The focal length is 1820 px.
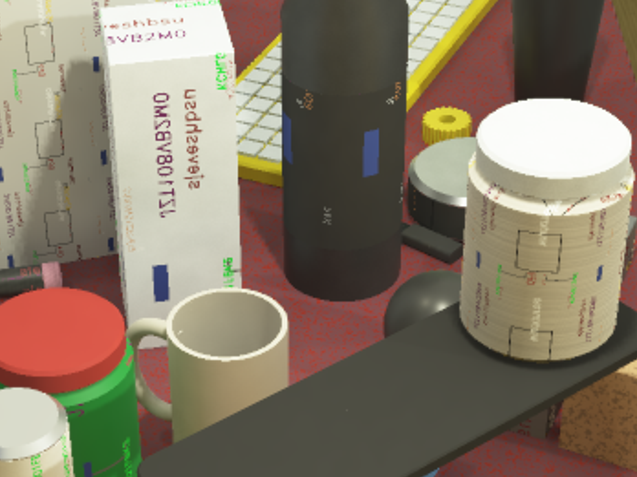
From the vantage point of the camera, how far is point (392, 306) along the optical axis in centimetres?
107.5

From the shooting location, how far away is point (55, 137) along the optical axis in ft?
3.761

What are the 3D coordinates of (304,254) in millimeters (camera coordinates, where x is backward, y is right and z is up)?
(-1154, -9, -10)

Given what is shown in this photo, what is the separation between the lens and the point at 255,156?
128.3cm

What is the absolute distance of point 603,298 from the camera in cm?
87.4

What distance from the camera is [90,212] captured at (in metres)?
1.184

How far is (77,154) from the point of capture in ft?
3.798

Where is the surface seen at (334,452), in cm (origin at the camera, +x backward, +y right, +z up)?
(-83.4, 0.7, -9.8)

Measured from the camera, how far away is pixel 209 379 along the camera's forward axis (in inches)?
37.73

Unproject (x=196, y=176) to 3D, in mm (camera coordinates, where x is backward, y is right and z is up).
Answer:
(-1060, -71, 36)

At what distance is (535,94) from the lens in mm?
1323

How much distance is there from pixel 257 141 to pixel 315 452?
1.623ft

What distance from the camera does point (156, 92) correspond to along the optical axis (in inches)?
40.32
